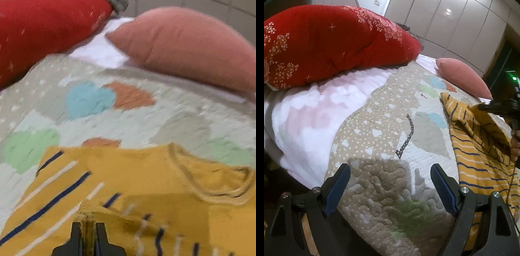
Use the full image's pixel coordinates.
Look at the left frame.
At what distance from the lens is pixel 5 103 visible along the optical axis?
35.2cm

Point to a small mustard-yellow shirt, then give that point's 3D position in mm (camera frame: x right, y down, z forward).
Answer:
(160, 177), at (39, 58, 242)

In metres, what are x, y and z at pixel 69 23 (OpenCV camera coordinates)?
(-0.156, -0.330, 0.567)

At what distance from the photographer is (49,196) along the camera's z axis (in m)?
0.191

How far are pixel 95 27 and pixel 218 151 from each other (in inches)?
26.23

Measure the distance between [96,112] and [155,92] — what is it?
129 mm

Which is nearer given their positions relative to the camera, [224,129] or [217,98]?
[224,129]

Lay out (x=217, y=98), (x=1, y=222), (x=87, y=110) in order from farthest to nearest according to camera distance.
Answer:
(x=217, y=98)
(x=87, y=110)
(x=1, y=222)

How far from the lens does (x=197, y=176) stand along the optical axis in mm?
251

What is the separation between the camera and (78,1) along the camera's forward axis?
68.1cm

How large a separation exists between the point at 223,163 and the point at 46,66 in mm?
419

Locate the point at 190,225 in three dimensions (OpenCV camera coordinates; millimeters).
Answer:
(72, 99, 200)

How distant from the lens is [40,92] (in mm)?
383

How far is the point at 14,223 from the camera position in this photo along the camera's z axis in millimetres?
162

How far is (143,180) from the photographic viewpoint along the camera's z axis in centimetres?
23.6

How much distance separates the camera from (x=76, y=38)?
62.2 cm

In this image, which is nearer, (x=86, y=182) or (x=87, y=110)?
(x=86, y=182)

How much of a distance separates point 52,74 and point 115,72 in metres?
0.140
